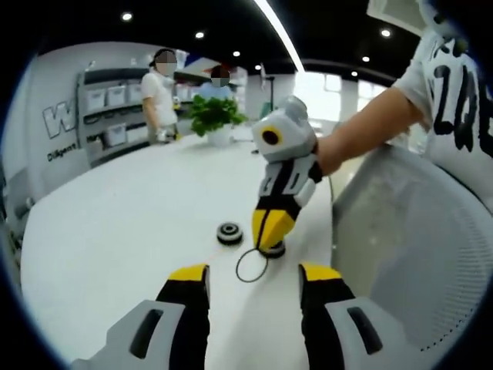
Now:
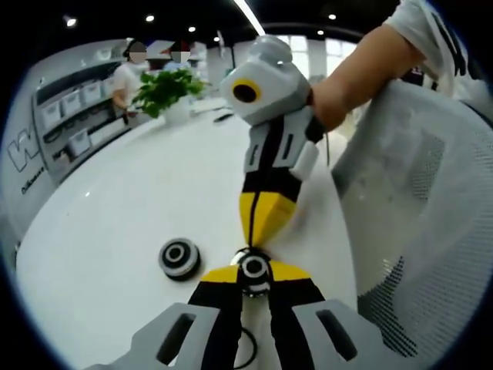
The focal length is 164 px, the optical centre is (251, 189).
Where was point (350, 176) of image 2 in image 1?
[347, 207]
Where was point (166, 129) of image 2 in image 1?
[209, 149]
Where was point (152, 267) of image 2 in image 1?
[207, 238]
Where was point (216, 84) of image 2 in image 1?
[252, 112]
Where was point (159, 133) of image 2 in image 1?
[202, 151]
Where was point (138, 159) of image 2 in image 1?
[186, 168]
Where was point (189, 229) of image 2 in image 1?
[235, 221]
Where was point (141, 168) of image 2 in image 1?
[191, 176]
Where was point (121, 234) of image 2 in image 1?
[179, 216]
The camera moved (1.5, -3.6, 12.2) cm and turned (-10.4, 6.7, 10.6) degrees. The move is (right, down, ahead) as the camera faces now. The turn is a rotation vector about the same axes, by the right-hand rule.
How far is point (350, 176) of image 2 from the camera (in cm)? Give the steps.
Match in image 1: (347, 207)
Lens distortion: too large to triangulate
Depth ≈ 23.1 cm
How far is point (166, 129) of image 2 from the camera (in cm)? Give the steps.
Match in image 1: (209, 149)
Lens distortion: too large to triangulate
Depth ≈ 65.1 cm
